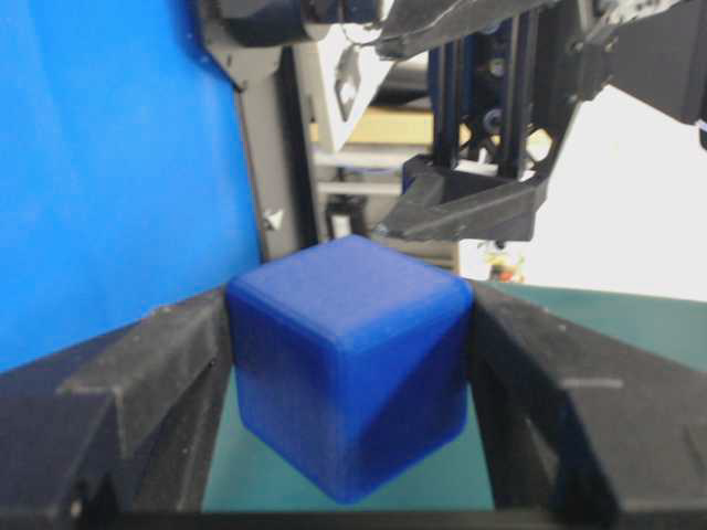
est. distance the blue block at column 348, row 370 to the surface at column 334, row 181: 232 cm.
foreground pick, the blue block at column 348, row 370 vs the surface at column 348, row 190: The blue block at column 348, row 370.
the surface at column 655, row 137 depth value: 261 cm.
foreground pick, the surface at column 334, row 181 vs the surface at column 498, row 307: The surface at column 498, row 307.
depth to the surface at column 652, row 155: 265 cm.
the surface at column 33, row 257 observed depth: 47 cm.
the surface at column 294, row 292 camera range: 14 cm.
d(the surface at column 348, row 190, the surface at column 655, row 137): 120 cm.
